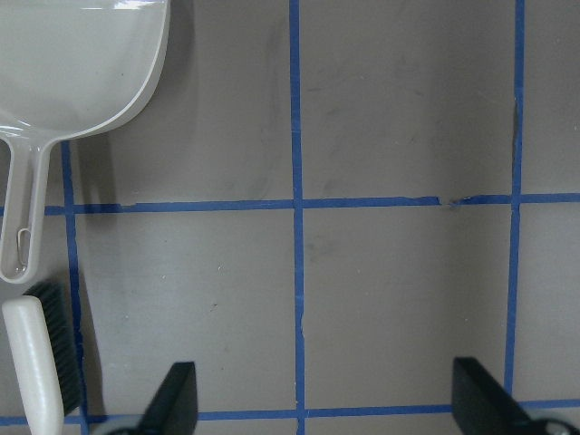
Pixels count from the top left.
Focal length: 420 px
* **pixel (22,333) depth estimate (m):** 0.40
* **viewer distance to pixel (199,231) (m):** 0.45
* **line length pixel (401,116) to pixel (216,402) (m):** 0.38
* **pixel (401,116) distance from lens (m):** 0.44
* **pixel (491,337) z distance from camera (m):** 0.47
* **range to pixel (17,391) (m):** 0.47
